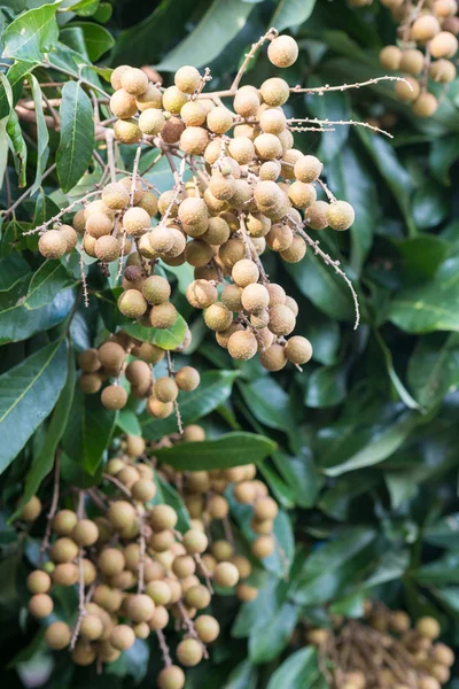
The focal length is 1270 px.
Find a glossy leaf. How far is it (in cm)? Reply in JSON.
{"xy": [217, 453], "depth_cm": 114.6}
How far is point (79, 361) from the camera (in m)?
1.010
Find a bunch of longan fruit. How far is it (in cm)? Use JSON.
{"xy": [210, 207], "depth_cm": 85.2}
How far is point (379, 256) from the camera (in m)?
1.403
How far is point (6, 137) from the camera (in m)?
0.925
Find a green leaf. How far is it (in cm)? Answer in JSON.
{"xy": [51, 439], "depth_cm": 100.9}
